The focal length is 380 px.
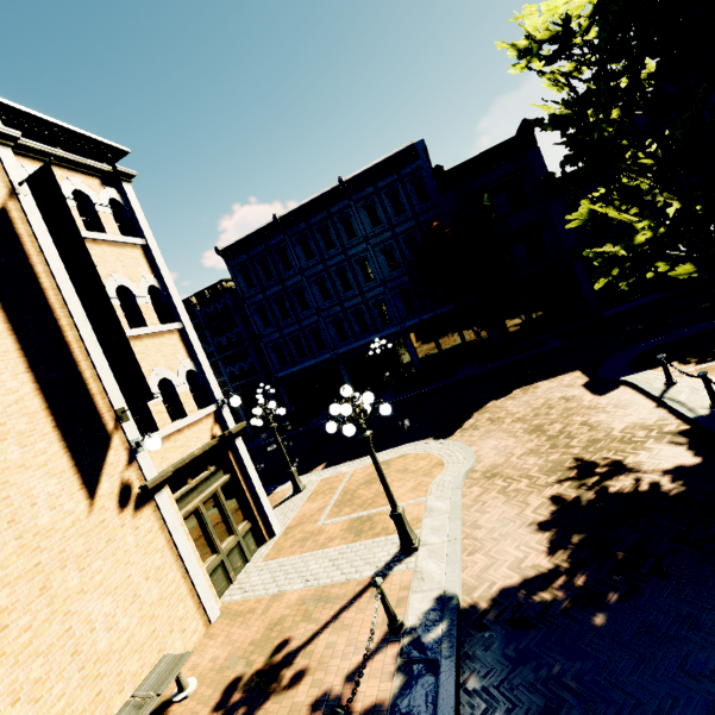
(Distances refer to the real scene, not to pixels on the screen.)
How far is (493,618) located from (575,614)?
3.76ft

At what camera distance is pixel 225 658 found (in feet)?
23.5

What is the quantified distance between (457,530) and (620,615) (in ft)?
10.5

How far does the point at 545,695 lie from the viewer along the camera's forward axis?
460cm

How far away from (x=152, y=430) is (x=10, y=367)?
3123mm

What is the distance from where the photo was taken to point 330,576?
827 centimetres

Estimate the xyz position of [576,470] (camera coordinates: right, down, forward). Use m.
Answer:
(4.91, 2.53, 8.66)

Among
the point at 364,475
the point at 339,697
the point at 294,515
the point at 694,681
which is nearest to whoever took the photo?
the point at 694,681

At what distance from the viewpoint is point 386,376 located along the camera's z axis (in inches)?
1077

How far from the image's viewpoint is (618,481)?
25.5ft

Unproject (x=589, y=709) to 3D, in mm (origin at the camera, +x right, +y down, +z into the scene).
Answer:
(2550, 3869, 4300)

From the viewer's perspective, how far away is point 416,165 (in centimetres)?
2275

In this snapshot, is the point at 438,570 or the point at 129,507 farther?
the point at 129,507

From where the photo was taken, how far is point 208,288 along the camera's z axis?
29149mm

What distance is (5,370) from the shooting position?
6465 millimetres

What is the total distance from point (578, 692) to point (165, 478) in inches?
319

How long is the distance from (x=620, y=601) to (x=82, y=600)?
8.30 metres

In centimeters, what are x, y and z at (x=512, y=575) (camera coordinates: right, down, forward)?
(260, 366, 653)

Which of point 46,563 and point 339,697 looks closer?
point 339,697

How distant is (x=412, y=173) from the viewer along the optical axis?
22868mm

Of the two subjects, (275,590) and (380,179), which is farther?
(380,179)

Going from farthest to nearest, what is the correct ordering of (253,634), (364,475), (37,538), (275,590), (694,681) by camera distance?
(364,475) > (275,590) > (253,634) > (37,538) > (694,681)

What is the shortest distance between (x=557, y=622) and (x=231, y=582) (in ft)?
24.6
